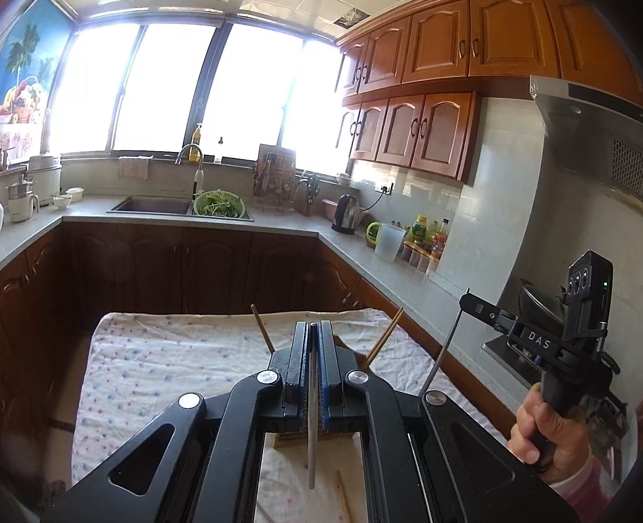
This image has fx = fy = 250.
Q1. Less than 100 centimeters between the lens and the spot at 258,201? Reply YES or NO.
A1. NO

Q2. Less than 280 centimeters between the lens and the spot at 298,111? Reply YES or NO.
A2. YES

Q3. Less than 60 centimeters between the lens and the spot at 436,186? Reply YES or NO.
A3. NO

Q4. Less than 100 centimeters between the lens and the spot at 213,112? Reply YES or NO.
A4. NO

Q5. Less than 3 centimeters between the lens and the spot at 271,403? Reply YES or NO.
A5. NO

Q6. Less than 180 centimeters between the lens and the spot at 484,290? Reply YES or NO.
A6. YES

